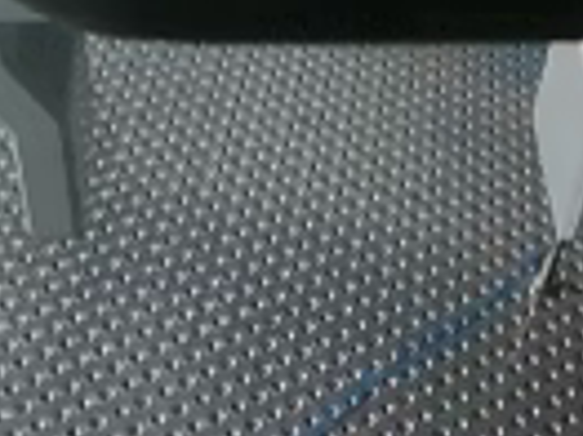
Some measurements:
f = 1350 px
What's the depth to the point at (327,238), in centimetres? It's 84.3cm away.
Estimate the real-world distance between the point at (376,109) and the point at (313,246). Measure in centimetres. Just about 16.1cm.
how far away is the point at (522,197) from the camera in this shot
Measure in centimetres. The camera is 90.4cm from the point at (522,197).
